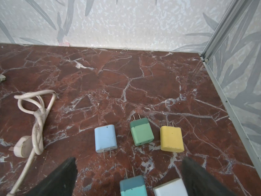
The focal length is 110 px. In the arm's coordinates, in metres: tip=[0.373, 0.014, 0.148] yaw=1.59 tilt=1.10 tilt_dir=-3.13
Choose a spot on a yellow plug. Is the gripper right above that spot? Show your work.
Yellow plug: at (171, 139)
Going straight down, the gripper lands at: (128, 175)
Error right in the image ≈ 0.086 m
Error up in the image ≈ 0.056 m
Image right, in the arm's axes = (cos(yaw), sin(yaw)) = (cos(1.59), sin(1.59)) = (-0.019, 1.000)
Image up, in the arm's axes = (-sin(yaw), cos(yaw)) = (-1.000, -0.019)
Move = error right × image right + error up × image up = 0.086 × (-0.019, 1.000) + 0.056 × (-1.000, -0.019) = (-0.058, 0.085) m
New position = tip + move = (0.373, 0.014) + (-0.058, 0.085) = (0.315, 0.099) m
Length of the move = √((-0.058)² + 0.085²) = 0.103 m
Lined up (within 0.02 m)? 0.103 ≥ 0.02, so no
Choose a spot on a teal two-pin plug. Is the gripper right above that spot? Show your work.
Teal two-pin plug: at (132, 185)
Going straight down, the gripper lands at: (128, 175)
Error right in the image ≈ 0.007 m
Error up in the image ≈ -0.015 m
Image right, in the arm's axes = (cos(yaw), sin(yaw)) = (cos(1.59), sin(1.59)) = (-0.019, 1.000)
Image up, in the arm's axes = (-sin(yaw), cos(yaw)) = (-1.000, -0.019)
Move = error right × image right + error up × image up = 0.007 × (-0.019, 1.000) + (-0.015) × (-1.000, -0.019) = (0.015, 0.007) m
New position = tip + move = (0.373, 0.014) + (0.015, 0.007) = (0.388, 0.021) m
Length of the move = √(0.015² + 0.007²) = 0.017 m
Lined up (within 0.02 m)? 0.017 < 0.02, so yes
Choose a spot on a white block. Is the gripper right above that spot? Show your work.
White block: at (170, 188)
Going straight down, the gripper lands at: (128, 175)
Error right in the image ≈ 0.069 m
Error up in the image ≈ -0.017 m
Image right, in the arm's axes = (cos(yaw), sin(yaw)) = (cos(1.59), sin(1.59)) = (-0.019, 1.000)
Image up, in the arm's axes = (-sin(yaw), cos(yaw)) = (-1.000, -0.019)
Move = error right × image right + error up × image up = 0.069 × (-0.019, 1.000) + (-0.017) × (-1.000, -0.019) = (0.016, 0.069) m
New position = tip + move = (0.373, 0.014) + (0.016, 0.069) = (0.389, 0.083) m
Length of the move = √(0.016² + 0.069²) = 0.071 m
Lined up (within 0.02 m)? 0.071 ≥ 0.02, so no
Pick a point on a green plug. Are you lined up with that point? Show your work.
Green plug: at (141, 132)
Going straight down, the gripper lands at: (128, 175)
Error right in the image ≈ 0.026 m
Error up in the image ≈ 0.070 m
Image right, in the arm's axes = (cos(yaw), sin(yaw)) = (cos(1.59), sin(1.59)) = (-0.019, 1.000)
Image up, in the arm's axes = (-sin(yaw), cos(yaw)) = (-1.000, -0.019)
Move = error right × image right + error up × image up = 0.026 × (-0.019, 1.000) + 0.070 × (-1.000, -0.019) = (-0.070, 0.025) m
New position = tip + move = (0.373, 0.014) + (-0.070, 0.025) = (0.303, 0.039) m
Length of the move = √((-0.070)² + 0.025²) = 0.074 m
Lined up (within 0.02 m)? 0.074 ≥ 0.02, so no
